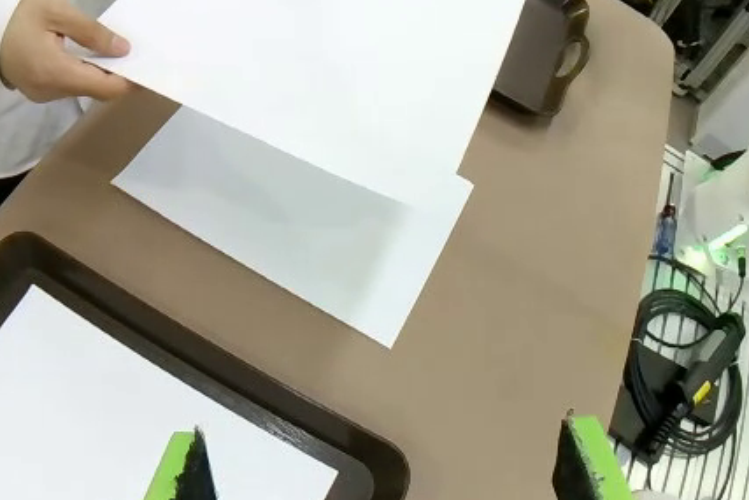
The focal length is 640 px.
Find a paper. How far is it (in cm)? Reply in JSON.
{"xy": [356, 250], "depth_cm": 58.9}
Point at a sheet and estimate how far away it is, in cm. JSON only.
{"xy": [356, 60], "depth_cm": 42.3}
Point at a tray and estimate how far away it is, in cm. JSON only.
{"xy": [548, 55], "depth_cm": 78.8}
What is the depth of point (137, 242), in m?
0.540
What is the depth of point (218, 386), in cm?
49.2
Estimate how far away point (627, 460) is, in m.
0.694
